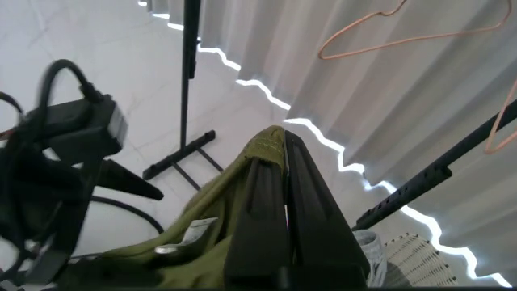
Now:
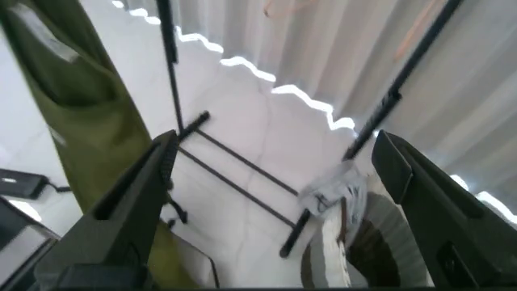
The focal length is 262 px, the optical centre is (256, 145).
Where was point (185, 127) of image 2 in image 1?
[187, 143]
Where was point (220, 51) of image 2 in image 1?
[237, 69]
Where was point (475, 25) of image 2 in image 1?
out of view
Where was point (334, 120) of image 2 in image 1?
[345, 163]
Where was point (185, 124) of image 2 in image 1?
[188, 140]
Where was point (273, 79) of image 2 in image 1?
[287, 107]
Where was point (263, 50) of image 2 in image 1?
[282, 77]
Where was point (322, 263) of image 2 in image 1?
out of view
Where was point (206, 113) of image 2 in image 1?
[212, 133]
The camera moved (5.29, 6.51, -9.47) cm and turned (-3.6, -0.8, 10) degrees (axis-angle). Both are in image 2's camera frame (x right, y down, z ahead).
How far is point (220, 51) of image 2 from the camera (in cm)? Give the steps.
Match in image 1: (237, 69)
Lens distortion: small
Corrected for the turn = (237, 69) rotated by (3.6, 0.8, -10) degrees = (226, 55)
Disparity in x = 226 - 220 = 6 px, too small to triangulate
Estimated depth ≈ 177.7 cm
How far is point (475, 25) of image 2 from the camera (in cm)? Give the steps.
Match in image 1: out of view, so can't triangulate
Estimated depth ≈ 94.1 cm
